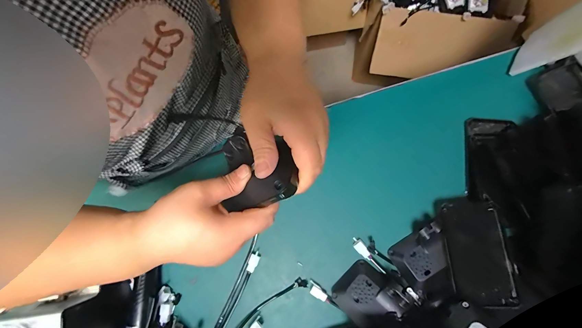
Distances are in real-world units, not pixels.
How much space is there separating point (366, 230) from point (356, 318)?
15.0cm

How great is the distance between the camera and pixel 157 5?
198 millimetres

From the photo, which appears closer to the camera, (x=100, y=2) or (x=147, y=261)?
(x=100, y=2)

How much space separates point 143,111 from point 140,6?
0.090 metres

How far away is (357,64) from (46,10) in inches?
38.57

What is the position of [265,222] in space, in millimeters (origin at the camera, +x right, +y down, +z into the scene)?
(-24, 55, 240)

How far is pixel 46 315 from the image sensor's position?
34.9cm

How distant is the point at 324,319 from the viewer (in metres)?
0.451

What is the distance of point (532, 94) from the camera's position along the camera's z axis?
50.1 cm

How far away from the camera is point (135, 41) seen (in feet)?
0.653

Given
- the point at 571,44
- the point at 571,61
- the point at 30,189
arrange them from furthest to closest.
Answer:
the point at 571,61 → the point at 571,44 → the point at 30,189

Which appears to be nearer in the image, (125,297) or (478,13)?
(125,297)

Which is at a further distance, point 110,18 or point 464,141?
point 464,141

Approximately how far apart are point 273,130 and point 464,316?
40.4cm

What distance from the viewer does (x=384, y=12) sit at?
0.829 meters

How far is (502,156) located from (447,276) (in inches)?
8.94

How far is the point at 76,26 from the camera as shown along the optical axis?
0.554 ft

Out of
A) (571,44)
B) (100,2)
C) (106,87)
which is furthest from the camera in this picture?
(571,44)

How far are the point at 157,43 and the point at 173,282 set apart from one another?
16.77 inches

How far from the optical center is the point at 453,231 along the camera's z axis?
1.491 feet

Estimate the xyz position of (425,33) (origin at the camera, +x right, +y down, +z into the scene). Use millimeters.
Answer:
(451, -439, 857)

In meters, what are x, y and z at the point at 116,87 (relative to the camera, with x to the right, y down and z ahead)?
(-0.140, -0.062, 0.204)

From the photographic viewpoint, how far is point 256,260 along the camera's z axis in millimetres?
467
